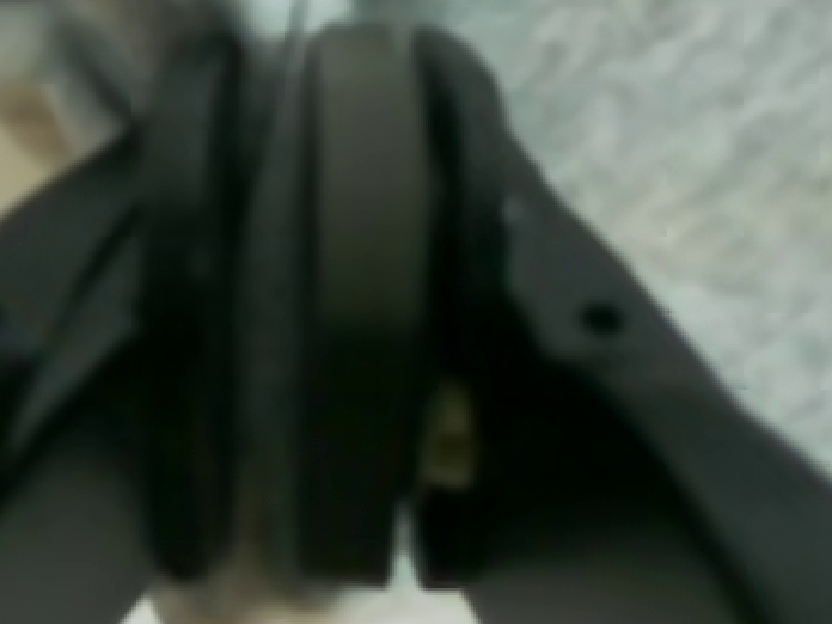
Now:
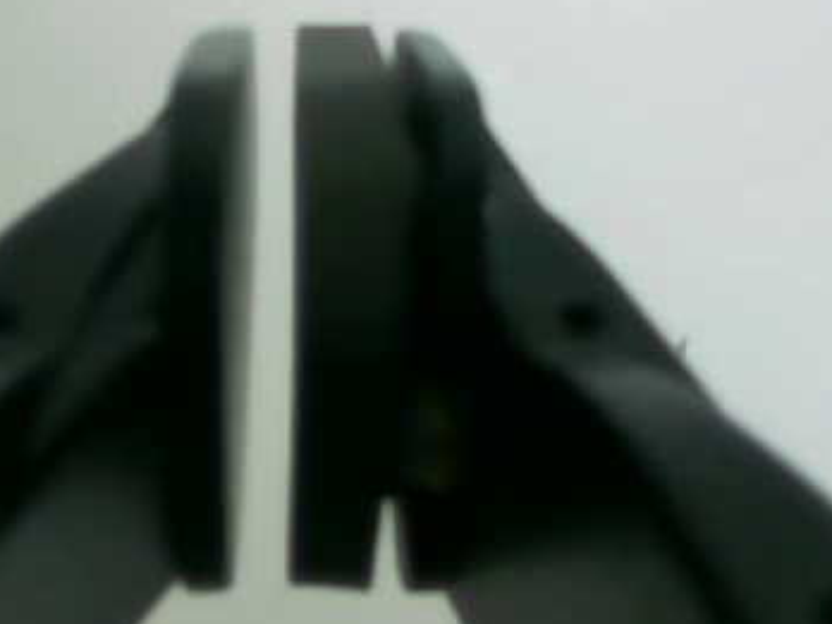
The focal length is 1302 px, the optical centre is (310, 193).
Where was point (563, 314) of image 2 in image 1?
on the gripper
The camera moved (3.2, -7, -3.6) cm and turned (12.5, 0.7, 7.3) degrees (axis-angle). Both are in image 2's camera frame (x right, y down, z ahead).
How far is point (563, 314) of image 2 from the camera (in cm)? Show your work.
Same point in image 1: it moves with the camera, so can't triangulate
Depth by eye ≈ 8.7 cm
